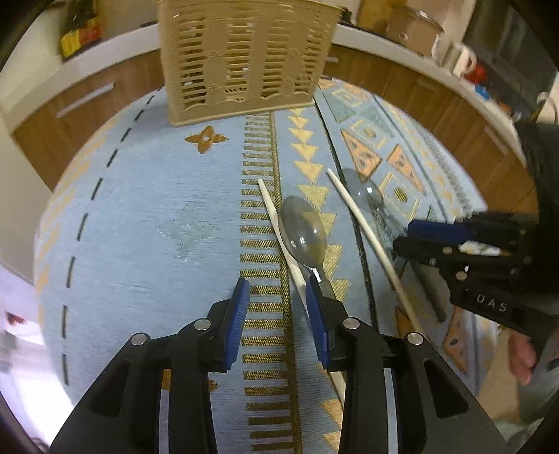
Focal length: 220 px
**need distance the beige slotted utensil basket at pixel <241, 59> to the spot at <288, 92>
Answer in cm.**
~7.6 cm

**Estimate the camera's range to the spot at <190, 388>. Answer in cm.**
~4.7 cm

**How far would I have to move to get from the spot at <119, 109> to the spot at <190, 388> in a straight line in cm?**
~47.1 cm

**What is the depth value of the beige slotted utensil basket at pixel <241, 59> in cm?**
~15.7 cm

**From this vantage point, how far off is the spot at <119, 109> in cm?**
~28.3 cm

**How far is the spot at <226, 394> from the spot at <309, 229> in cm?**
~11.7 cm

